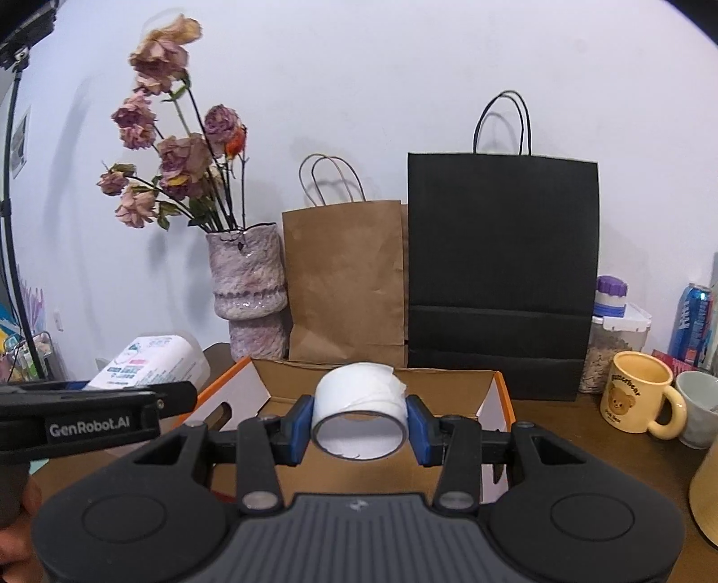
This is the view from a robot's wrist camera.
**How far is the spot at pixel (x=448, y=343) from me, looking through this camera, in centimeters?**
43.1 cm

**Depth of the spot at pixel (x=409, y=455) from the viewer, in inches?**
13.3 in

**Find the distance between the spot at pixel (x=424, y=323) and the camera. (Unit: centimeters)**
43.3 cm

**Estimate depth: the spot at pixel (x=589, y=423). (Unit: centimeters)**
34.2 cm

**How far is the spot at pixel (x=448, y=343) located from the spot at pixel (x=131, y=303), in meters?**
0.858 m

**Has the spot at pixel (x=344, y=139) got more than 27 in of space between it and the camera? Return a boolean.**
False

